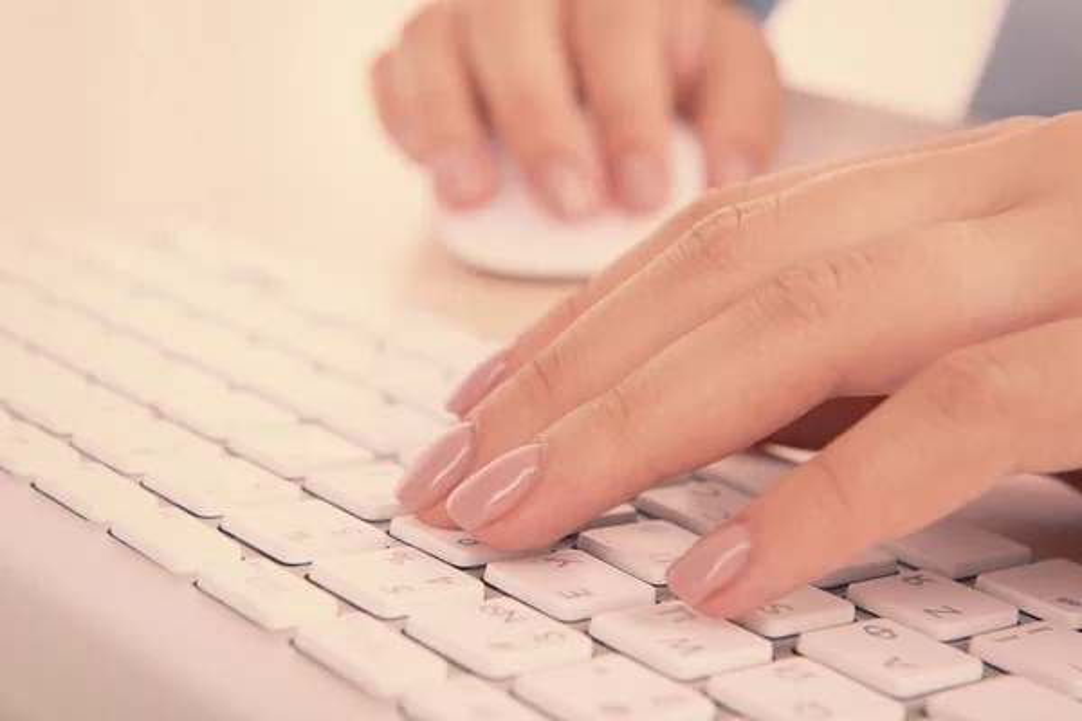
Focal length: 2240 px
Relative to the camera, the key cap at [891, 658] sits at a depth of 21.8 cm.
